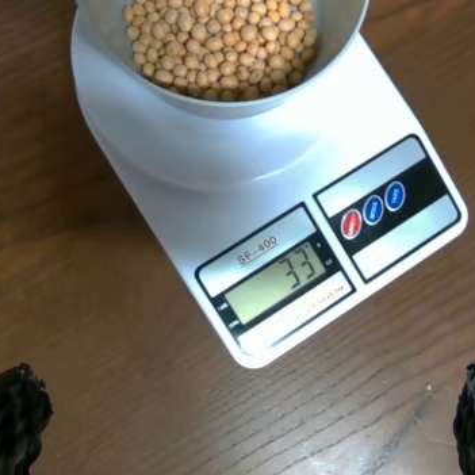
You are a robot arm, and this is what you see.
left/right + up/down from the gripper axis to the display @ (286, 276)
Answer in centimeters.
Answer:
The gripper should go 1.6 cm right and 4.2 cm down.
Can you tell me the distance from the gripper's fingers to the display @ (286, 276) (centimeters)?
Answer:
Something like 13.3 cm.
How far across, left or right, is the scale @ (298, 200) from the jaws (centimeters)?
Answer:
About 2.3 cm right.
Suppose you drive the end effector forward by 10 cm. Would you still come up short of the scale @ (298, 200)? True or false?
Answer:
True.
